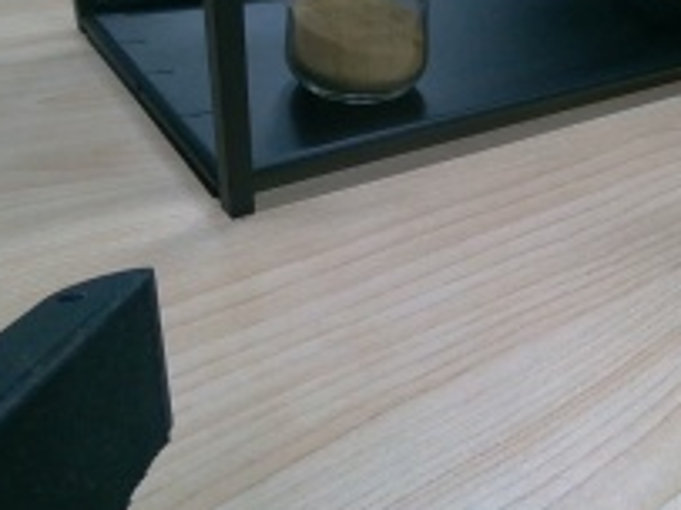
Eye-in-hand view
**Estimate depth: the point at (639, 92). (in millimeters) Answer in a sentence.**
The estimated depth of the point at (639, 92) from the camera is 447 mm.

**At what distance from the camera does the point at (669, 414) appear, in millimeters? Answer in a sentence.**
The point at (669, 414) appears at a camera distance of 243 mm.

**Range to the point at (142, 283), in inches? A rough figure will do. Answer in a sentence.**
The distance between the lens and the point at (142, 283) is 4 in.

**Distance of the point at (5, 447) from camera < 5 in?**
Yes

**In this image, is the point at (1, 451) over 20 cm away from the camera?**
No

